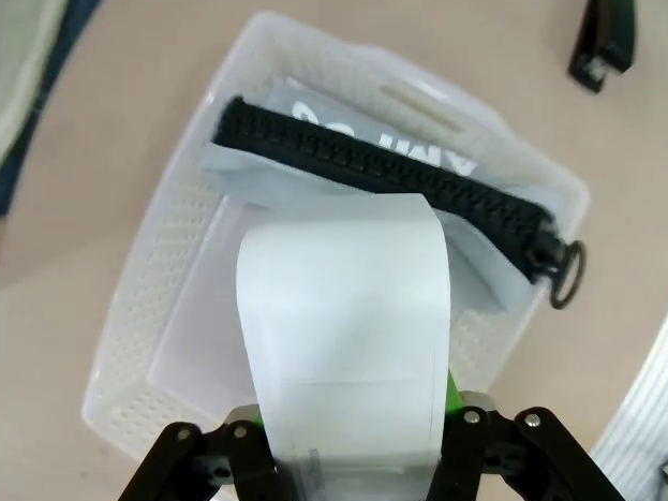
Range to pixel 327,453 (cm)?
9.4 centimetres
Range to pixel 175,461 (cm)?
8.4 centimetres
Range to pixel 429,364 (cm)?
8.5 centimetres
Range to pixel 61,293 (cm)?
28.3 centimetres
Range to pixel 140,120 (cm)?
26.9 centimetres
